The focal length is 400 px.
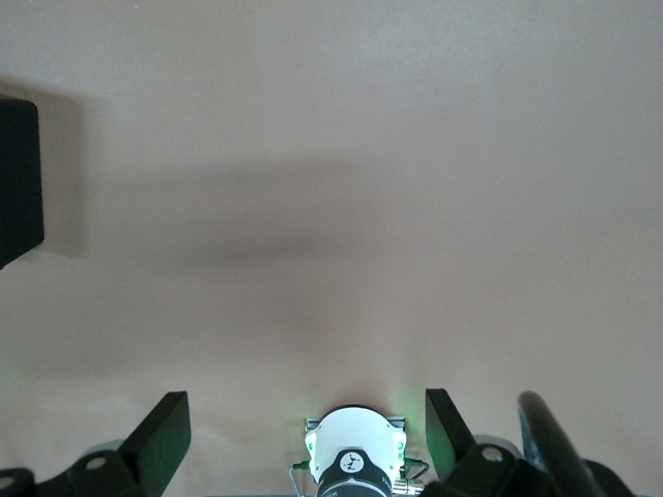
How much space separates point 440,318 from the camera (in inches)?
25.92

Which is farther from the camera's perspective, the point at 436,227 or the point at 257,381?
the point at 257,381

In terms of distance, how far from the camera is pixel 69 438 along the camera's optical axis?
816 millimetres

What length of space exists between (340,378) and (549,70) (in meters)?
0.57

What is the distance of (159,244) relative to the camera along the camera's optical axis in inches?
25.30

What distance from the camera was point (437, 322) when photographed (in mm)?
662

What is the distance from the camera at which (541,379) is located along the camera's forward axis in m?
0.69

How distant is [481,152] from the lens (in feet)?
1.83

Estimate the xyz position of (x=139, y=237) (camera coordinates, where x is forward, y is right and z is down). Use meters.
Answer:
(0.640, -0.313, -0.020)

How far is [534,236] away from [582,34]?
0.886 ft

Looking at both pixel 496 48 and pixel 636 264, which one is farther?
pixel 636 264

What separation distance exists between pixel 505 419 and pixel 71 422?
84.4 centimetres

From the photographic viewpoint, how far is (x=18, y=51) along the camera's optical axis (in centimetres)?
54.9

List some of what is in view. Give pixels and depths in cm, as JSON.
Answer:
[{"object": "box", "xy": [20, 177], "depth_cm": 55.8}]

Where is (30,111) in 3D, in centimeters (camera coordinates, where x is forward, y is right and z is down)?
(55.9, -42.7, -19.5)

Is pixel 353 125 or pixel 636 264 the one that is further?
pixel 636 264

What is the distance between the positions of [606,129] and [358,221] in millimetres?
359

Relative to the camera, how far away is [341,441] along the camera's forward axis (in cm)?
67.7
